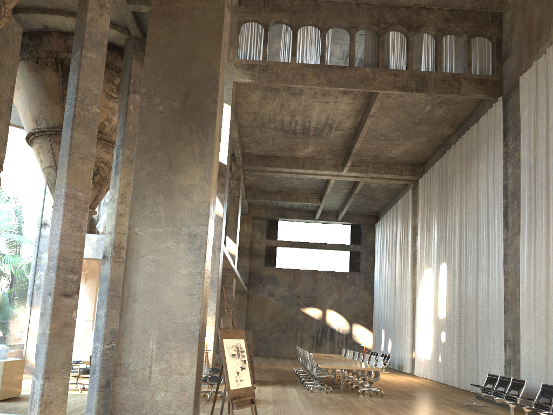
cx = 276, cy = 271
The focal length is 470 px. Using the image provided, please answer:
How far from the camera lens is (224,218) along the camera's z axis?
13.9m

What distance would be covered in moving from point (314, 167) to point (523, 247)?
11071mm

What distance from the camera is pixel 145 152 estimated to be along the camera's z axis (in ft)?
21.6

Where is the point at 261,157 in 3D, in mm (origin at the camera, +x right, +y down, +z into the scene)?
(-691, -5123, 21304)

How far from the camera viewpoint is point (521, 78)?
12.6 m

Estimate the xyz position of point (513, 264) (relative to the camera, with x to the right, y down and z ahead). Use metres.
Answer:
(6.40, -0.19, 12.82)

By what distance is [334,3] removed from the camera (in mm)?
14354

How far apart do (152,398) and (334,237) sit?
176ft

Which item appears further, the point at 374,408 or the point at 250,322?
the point at 250,322

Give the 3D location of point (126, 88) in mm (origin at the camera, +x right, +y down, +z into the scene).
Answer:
(-2488, -3042, 7879)

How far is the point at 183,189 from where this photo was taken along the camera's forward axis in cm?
652

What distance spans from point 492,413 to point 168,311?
815 centimetres

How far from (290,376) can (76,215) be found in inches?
481

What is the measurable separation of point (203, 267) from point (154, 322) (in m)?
0.97

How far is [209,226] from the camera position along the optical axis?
655 cm

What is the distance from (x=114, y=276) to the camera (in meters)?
7.50

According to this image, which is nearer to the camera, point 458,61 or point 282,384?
point 282,384

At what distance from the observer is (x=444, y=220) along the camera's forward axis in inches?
701

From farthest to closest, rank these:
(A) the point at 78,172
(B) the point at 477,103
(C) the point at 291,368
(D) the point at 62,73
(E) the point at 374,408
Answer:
(C) the point at 291,368
(B) the point at 477,103
(E) the point at 374,408
(D) the point at 62,73
(A) the point at 78,172

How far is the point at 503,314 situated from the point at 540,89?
19.0ft

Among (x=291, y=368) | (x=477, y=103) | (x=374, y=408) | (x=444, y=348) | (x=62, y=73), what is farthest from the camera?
(x=291, y=368)

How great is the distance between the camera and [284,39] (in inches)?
572
